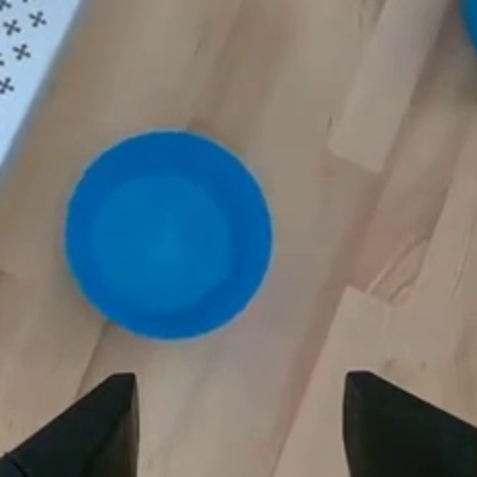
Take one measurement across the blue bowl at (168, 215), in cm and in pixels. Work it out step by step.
Physical span ≈ 12.0 cm
Opposite edges: (95, 162), (241, 308)
Span in pixels = √((241 − 95)² + (308 − 162)²) = 206 px
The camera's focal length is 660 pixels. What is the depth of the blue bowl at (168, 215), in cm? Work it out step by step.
Distance = focal length × physical span ÷ span in pixels = 660 × 12.0 ÷ 206 = 38.4 cm
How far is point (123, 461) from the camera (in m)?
0.09
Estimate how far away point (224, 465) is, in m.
0.43
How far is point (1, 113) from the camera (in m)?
0.28
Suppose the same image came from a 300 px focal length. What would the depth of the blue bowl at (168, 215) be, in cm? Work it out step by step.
Distance = focal length × physical span ÷ span in pixels = 300 × 12.0 ÷ 206 = 17.5 cm
